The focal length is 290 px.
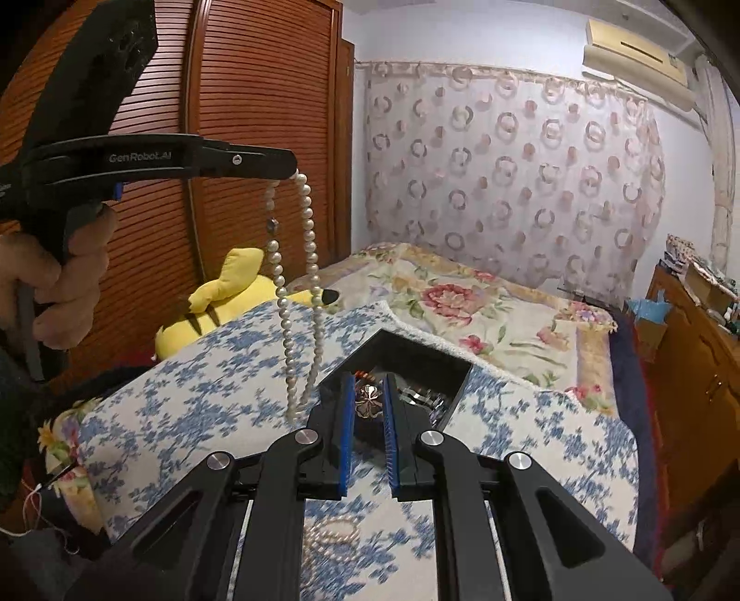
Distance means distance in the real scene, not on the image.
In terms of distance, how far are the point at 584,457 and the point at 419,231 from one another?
209.0cm

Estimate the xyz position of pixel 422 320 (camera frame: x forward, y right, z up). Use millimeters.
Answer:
(993, 190, -31)

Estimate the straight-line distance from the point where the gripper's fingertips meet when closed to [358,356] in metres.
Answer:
0.208

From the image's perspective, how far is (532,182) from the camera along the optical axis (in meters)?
1.547

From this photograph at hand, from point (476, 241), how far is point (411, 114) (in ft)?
3.549

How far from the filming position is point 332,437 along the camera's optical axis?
0.081m

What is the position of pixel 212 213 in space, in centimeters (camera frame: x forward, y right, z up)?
(80.2, -51.8, 32.6)

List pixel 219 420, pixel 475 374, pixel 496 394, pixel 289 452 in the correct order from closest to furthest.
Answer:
pixel 289 452 → pixel 219 420 → pixel 496 394 → pixel 475 374

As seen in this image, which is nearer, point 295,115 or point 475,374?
point 475,374

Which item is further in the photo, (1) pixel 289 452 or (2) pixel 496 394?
(2) pixel 496 394

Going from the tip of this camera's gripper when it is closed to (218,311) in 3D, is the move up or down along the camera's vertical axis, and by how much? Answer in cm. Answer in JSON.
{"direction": "up", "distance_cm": 3.8}

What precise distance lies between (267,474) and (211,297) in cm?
68.6

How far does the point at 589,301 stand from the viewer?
160.5 centimetres

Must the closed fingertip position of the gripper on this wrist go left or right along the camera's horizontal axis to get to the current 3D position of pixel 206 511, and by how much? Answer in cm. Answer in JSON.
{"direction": "left", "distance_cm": 3.8}

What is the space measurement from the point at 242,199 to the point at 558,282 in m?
2.021

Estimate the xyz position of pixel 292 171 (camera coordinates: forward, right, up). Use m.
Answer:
(0.147, -0.044, 0.081)

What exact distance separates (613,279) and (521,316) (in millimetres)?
1214

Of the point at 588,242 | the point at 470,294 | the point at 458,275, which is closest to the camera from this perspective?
the point at 470,294

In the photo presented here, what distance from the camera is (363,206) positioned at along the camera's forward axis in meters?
2.305

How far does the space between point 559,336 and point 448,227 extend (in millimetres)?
1331

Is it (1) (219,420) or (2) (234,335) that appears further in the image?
(2) (234,335)

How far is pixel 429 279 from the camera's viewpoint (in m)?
1.296

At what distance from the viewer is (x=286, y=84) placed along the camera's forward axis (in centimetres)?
82.5

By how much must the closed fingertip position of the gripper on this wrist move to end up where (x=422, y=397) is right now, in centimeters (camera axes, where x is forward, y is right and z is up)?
(19.0, 6.1, -6.4)

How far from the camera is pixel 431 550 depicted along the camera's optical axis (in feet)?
0.587

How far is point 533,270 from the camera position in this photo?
1.808 meters

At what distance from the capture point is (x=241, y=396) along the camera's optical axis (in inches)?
13.13
